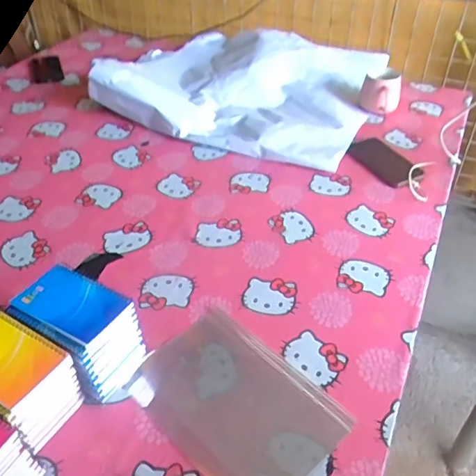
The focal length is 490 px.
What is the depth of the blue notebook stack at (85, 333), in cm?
62.4
